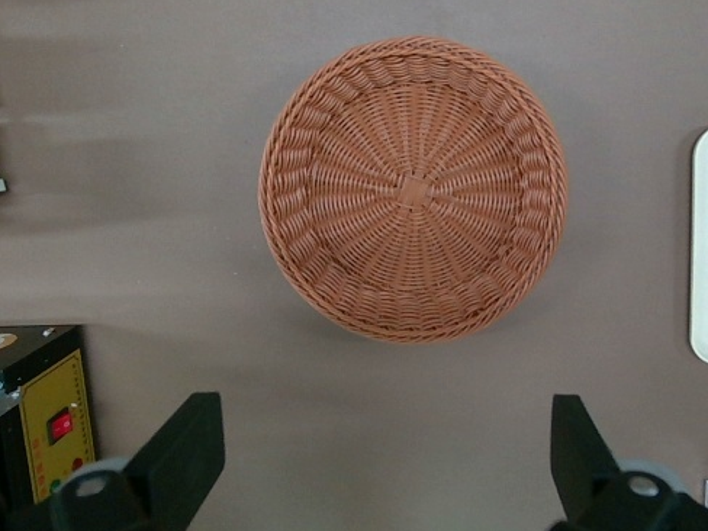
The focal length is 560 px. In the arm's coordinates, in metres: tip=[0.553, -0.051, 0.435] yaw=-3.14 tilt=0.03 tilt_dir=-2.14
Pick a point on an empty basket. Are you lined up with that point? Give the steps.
Empty basket: at (412, 190)
Where the gripper would land: (412, 216)
Error right in the image ~ 0.001 m
Error up in the image ~ 0.026 m
Image right, in the arm's axes = (cos(yaw), sin(yaw)) = (cos(-3.14), sin(-3.14)) = (-1.000, -0.002)
Image up, in the arm's axes = (-sin(yaw), cos(yaw)) = (0.002, -1.000)
Move = error right * image right + error up * image up = 0.001 * (-1.000, -0.002) + 0.026 * (0.002, -1.000) = (-0.001, -0.026) m
Goal = tip + move = (0.553, -0.051) + (-0.001, -0.026) = (0.552, -0.077) m
Distance to move = sqrt((-0.001)**2 + (-0.026)**2) = 0.026 m
Lined up (within 0.02 m)? 0.026 >= 0.02, so no
